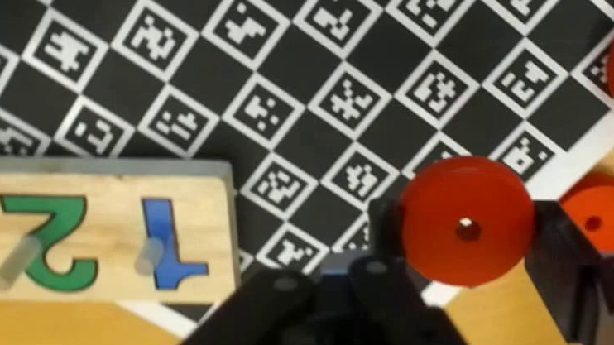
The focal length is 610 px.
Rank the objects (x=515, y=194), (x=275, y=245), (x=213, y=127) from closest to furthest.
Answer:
(x=515, y=194)
(x=213, y=127)
(x=275, y=245)

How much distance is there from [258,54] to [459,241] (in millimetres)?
84

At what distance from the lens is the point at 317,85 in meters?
0.19

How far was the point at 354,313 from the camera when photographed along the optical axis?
11.8cm

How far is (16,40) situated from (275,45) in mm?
79

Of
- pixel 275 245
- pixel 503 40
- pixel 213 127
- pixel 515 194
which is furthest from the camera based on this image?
pixel 275 245

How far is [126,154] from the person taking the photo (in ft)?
0.69

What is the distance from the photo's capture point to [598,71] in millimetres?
185

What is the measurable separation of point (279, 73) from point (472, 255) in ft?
0.27

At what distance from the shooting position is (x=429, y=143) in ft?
0.66

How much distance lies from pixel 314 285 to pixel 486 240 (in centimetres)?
5.9

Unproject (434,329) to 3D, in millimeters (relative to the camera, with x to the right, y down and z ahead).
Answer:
(21, 25, 97)

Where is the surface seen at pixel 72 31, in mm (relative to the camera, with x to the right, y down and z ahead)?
(-71, -43, 190)

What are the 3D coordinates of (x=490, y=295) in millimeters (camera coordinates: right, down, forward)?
(79, 53, 258)

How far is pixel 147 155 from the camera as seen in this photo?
20.8 cm

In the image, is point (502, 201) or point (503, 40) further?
point (503, 40)

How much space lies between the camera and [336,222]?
0.22 metres

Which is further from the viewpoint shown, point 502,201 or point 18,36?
point 18,36

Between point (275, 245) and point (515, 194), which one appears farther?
point (275, 245)

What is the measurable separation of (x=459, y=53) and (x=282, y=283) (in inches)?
4.06

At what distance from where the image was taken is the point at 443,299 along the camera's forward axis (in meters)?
0.24

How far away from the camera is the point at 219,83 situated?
0.20 metres

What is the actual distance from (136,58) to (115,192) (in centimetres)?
4.3
